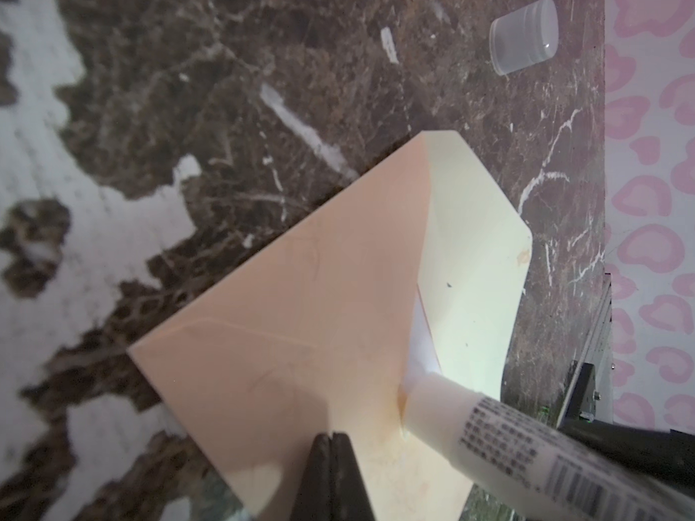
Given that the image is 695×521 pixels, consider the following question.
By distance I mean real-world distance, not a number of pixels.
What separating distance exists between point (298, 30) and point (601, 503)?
0.132 meters

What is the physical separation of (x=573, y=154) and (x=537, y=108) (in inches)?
4.88

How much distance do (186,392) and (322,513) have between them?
35 millimetres

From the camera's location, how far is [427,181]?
0.132m

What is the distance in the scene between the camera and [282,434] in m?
0.086

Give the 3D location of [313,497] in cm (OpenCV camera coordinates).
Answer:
(-0.7, 4.5, 6.9)

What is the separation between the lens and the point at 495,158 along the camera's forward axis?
0.613 feet

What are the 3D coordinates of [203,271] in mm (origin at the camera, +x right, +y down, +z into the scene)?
(-31, 2, 71)

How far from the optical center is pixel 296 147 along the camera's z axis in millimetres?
88

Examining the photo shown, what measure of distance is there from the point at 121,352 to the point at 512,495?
0.343 feet

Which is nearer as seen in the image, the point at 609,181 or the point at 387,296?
the point at 387,296

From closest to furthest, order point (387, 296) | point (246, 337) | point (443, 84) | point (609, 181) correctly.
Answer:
point (246, 337)
point (387, 296)
point (443, 84)
point (609, 181)

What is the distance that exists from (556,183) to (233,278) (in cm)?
29.4

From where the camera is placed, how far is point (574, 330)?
14.40 inches

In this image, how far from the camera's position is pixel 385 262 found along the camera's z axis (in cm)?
11.5

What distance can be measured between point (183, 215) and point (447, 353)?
0.411ft

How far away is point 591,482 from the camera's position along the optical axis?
8.7cm

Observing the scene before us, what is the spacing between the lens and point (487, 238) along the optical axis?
0.592 feet

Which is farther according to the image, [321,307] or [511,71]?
[511,71]

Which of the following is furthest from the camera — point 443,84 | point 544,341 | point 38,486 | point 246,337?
point 544,341

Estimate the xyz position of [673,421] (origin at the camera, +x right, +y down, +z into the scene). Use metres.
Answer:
(0.531, 0.246, 0.579)

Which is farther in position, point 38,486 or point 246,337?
point 246,337

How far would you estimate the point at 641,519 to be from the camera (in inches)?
3.12
